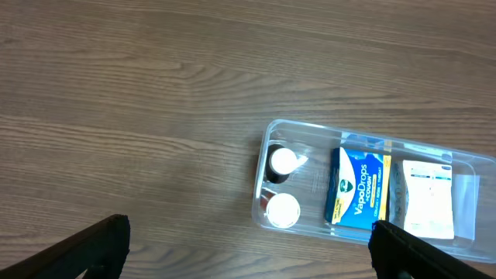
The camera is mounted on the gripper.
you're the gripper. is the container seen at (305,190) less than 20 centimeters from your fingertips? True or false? false
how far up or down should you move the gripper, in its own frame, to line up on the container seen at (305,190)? 17.3 centimeters down
